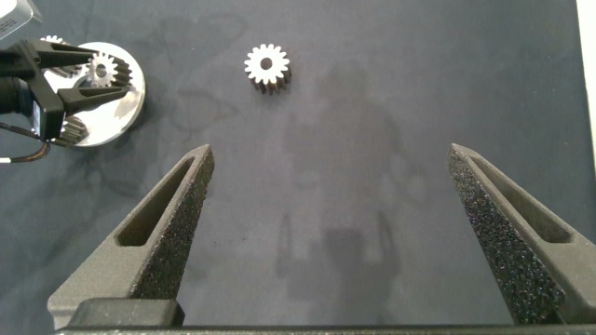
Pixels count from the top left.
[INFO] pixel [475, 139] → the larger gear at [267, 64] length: 25.1 cm
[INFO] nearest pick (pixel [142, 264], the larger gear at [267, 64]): Pixel [142, 264]
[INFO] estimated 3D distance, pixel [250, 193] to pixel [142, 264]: 27.9 cm
